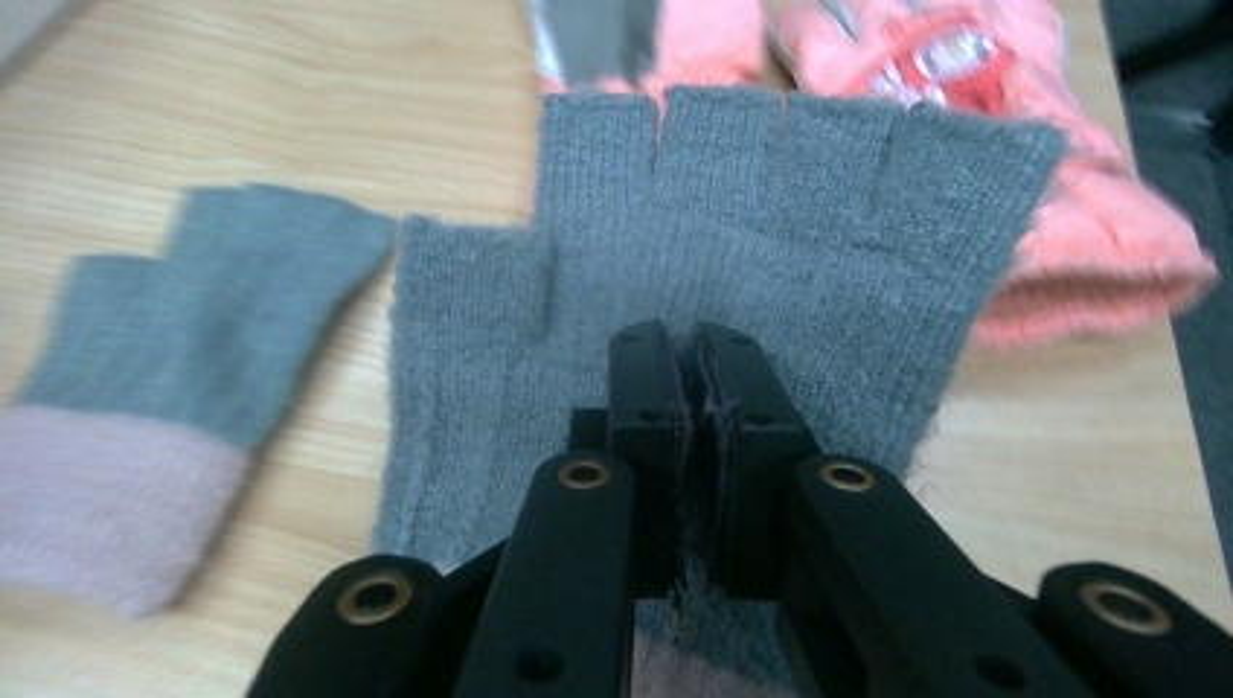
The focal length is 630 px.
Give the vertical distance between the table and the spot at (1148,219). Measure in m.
Its height is 0.051 m.

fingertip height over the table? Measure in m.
I'd estimate 0.092 m.

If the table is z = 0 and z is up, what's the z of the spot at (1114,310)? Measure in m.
It's 0.017 m up.

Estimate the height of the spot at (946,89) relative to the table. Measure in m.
It's 0.038 m up.

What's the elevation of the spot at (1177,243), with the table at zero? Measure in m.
It's 0.049 m up.

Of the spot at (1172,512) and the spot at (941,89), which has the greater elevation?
The spot at (941,89) is higher.

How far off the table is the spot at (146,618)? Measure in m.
It's 0.000 m up.

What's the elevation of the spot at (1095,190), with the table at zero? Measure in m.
Its height is 0.050 m.

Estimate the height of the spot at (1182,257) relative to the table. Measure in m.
It's 0.048 m up.

